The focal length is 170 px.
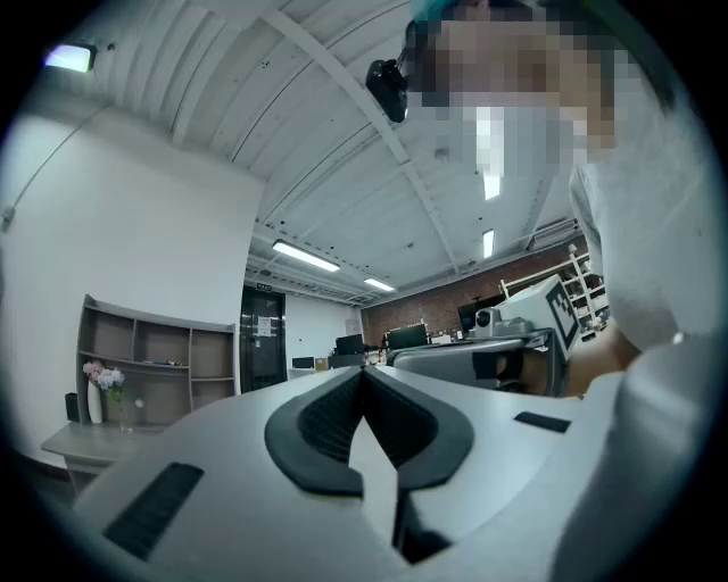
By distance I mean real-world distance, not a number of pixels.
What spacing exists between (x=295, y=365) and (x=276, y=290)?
1725 millimetres

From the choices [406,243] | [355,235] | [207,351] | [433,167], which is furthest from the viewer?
[406,243]

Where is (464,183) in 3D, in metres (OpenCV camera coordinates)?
(1.300, -1.384, 1.793)

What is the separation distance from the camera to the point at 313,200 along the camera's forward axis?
1872mm

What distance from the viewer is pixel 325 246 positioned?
274.7cm

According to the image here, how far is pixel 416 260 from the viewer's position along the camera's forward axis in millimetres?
3620

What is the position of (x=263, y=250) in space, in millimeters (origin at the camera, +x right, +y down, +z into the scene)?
(-1609, -662, 2510)

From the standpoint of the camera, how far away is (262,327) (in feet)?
10.466

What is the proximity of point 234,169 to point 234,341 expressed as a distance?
1.534 metres

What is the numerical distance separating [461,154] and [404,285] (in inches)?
136.69

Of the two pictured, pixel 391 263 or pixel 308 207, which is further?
pixel 391 263

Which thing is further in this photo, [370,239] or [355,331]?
[355,331]

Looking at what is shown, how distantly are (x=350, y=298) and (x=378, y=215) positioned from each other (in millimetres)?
2693

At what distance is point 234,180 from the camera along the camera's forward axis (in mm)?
1171

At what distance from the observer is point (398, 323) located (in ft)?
14.728

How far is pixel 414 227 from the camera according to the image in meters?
2.597

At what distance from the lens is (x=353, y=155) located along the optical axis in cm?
141.6

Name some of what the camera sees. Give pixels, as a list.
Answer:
- desk (68,442)
